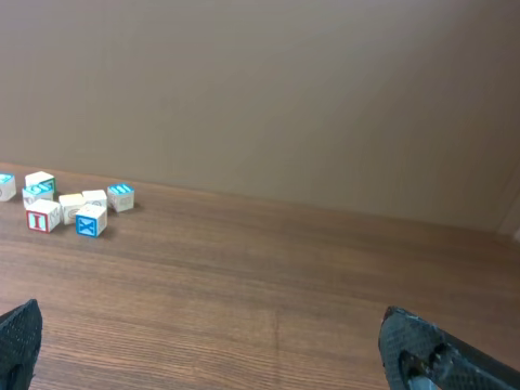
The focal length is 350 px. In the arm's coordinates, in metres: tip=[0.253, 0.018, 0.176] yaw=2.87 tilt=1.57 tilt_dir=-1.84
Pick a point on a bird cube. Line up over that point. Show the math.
Bird cube: pixel (44, 209)
Spot straight below the gripper: below the picture
Gap right in the picture ≈ -0.195 m
Gap up in the picture ≈ 0.325 m
Picture right, in the arm's axes = (cos(yaw), sin(yaw)) = (cos(2.87), sin(2.87)) = (-0.963, 0.268)
Picture up, in the arm's axes = (-sin(yaw), cos(yaw)) = (-0.268, -0.963)
Move = gap right × picture right + gap up × picture up = -0.195 × (-0.963, 0.268) + 0.325 × (-0.268, -0.963) = (0.101, -0.365) m
Goal = tip + move = (0.253, 0.018) + (0.101, -0.365) = (0.354, -0.347) m
Distance to move = √(0.101² + (-0.365)²) = 0.379 m
Lined up before moving (within 0.02 m)? 0.379 ≥ 0.02, so no
